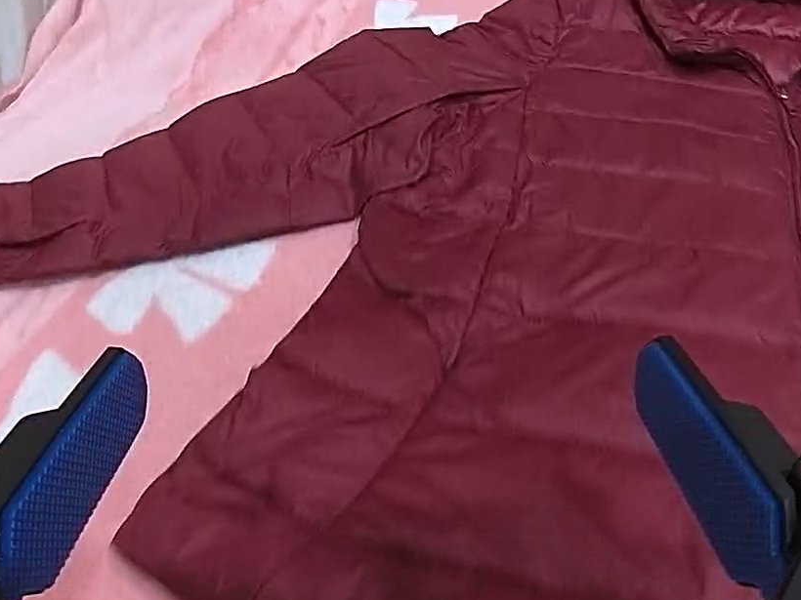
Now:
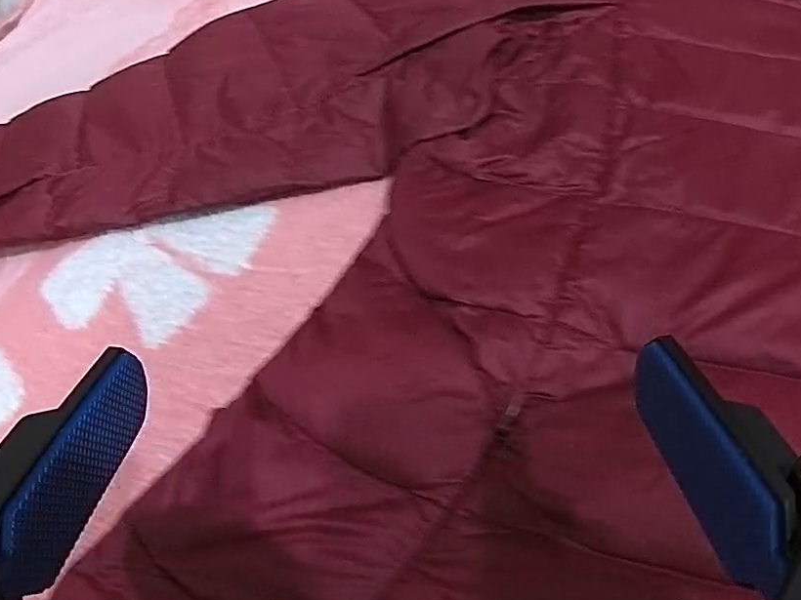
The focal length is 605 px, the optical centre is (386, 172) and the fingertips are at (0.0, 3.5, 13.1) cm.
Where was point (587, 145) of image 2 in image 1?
[499, 191]
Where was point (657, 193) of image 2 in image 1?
[547, 220]
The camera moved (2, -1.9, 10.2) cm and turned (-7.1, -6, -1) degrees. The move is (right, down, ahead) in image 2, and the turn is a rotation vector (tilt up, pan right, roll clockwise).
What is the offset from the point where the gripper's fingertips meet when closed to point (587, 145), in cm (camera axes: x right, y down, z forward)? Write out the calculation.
Match in image 1: (499, 191)
Lens distortion: too large to triangulate
Depth by eye ≈ 24.5 cm
Right of the camera ≈ 8.5 cm
Down from the camera ≈ -1.1 cm
Offset = (right, down, depth) - fingertips = (8.5, -1.1, 24.5) - (0.0, 3.5, 13.1) = (8.5, -4.6, 11.4) cm
Between the fingers? no
